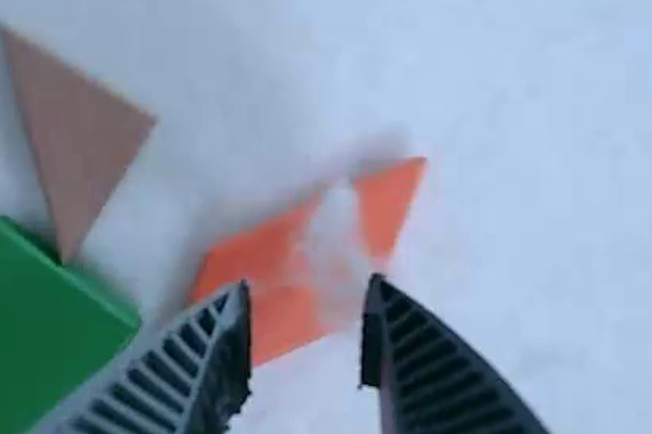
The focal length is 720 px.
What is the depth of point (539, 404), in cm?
15.8
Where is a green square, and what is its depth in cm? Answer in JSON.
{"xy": [13, 327], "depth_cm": 13.5}
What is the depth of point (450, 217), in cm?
15.4
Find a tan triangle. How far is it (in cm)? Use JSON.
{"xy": [88, 133], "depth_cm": 13.6}
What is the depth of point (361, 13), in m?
0.150
